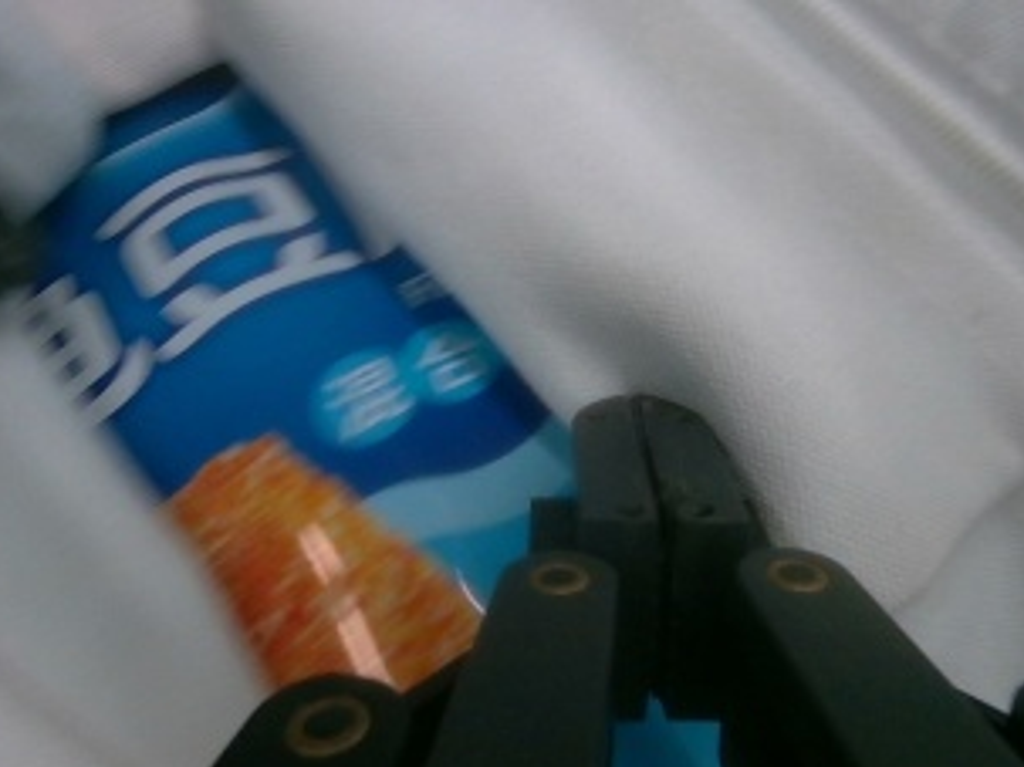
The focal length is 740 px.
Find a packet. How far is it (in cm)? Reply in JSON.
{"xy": [339, 430], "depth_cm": 11.8}
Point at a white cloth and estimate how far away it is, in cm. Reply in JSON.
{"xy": [876, 224], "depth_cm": 10.0}
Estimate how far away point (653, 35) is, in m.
0.11
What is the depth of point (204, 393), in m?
0.12
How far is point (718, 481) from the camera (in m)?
0.08
